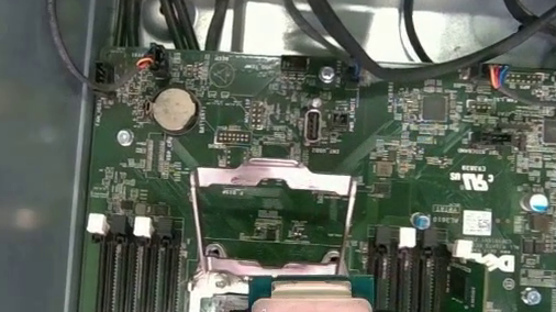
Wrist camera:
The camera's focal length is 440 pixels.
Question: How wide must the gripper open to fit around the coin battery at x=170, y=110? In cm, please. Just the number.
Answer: 2.3

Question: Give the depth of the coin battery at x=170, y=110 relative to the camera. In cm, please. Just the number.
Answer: 20.3

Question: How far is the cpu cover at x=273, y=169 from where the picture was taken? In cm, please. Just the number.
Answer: 20.3

